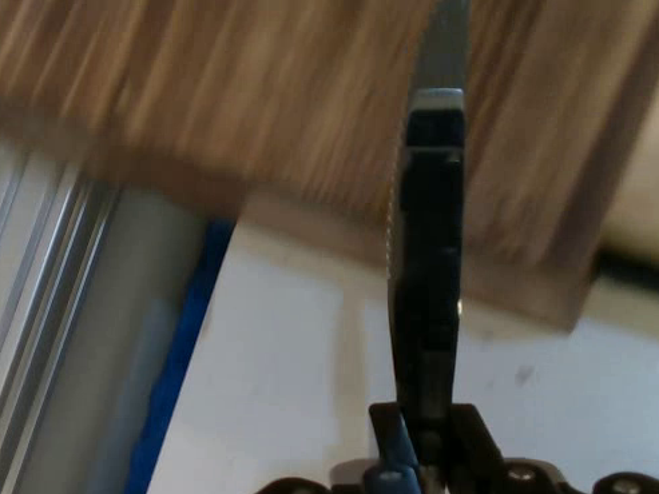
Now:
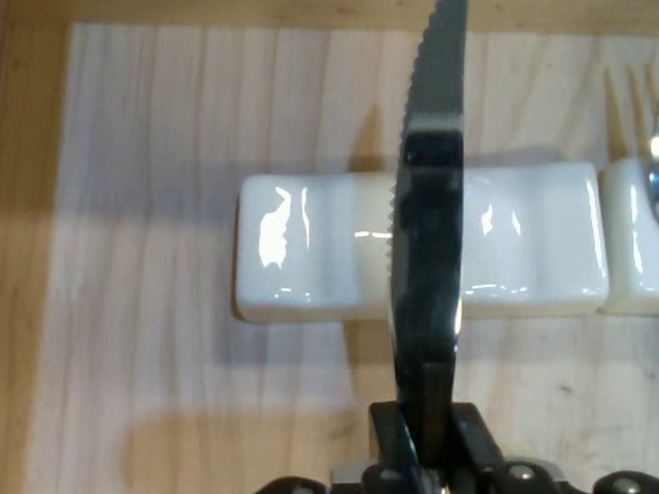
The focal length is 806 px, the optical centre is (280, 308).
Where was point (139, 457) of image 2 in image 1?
out of view
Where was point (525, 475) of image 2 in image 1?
on the gripper
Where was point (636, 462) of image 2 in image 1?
out of view
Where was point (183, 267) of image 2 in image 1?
out of view
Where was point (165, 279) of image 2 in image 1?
out of view
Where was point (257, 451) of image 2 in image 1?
out of view
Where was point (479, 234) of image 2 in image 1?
out of view
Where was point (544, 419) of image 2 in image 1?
out of view
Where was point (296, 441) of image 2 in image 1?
out of view
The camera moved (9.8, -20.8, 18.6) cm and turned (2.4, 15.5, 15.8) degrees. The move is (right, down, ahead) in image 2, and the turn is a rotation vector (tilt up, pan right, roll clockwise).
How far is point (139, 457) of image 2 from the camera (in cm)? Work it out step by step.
Match in image 1: out of view, so can't triangulate
Estimated depth ≈ 25.1 cm
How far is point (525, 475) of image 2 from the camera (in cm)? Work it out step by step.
Match in image 1: it moves with the camera, so can't triangulate
Estimated depth ≈ 13.7 cm
